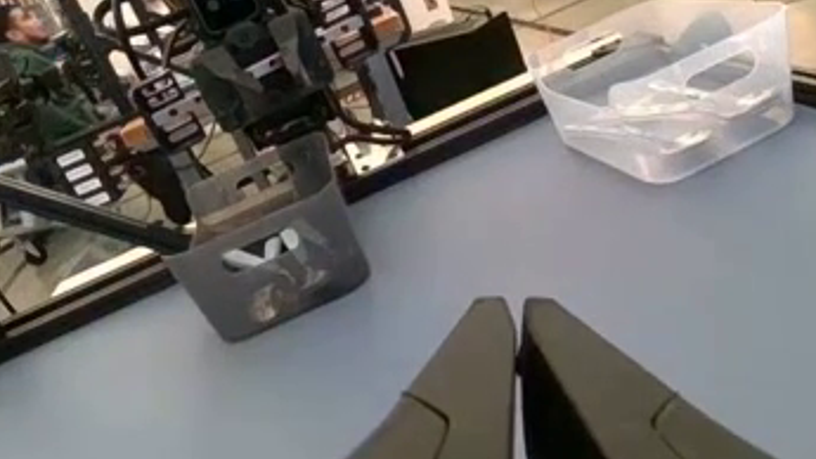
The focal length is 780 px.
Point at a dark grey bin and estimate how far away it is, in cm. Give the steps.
Location: (242, 296)
Opposite edges: (178, 278), (345, 205)
Size in the image = sqrt((345 - 178)**2 + (278 - 205)**2) = 182 px
Real size ~ 12.8 cm
Distance from the camera = focal length * real size / size in the image = 780 * 12.8 / 182 = 54.9 cm
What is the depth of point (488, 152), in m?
0.74
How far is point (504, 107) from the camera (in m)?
0.81
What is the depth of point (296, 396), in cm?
47.6
